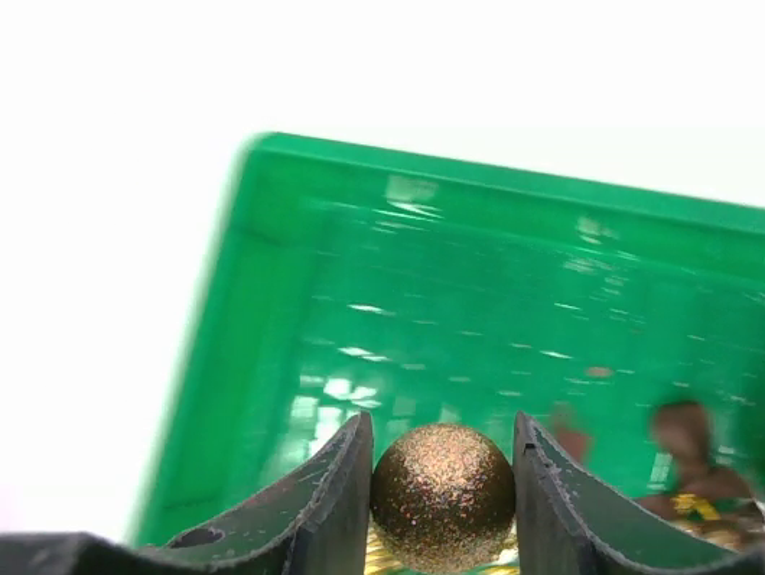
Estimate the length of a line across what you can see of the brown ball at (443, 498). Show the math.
Real size ≈ 3.3 cm
Endpoints: (443, 424), (443, 574)
Apparent size = 574 - 424 = 150 px
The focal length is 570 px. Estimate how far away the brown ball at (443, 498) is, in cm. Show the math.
Depth = focal length × real size / apparent size = 570 × 3.3 / 150 = 12.5 cm
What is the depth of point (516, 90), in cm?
32.9
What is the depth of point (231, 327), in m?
0.295
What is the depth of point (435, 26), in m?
0.349
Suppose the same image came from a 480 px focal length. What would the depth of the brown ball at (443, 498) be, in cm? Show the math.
Depth = focal length × real size / apparent size = 480 × 3.3 / 150 = 10.6 cm
